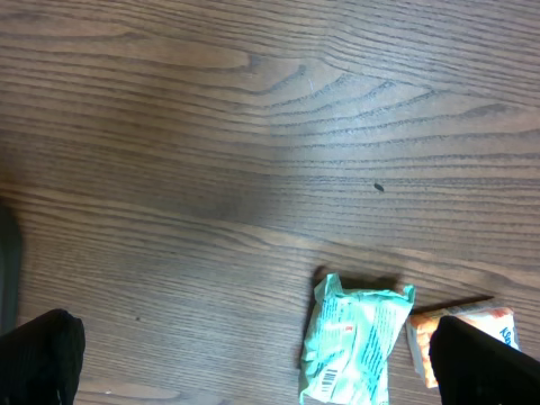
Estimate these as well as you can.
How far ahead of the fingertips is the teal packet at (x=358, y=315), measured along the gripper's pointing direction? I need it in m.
about 0.134 m
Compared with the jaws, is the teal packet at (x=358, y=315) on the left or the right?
right
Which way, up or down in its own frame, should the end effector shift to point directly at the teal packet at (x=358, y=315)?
down
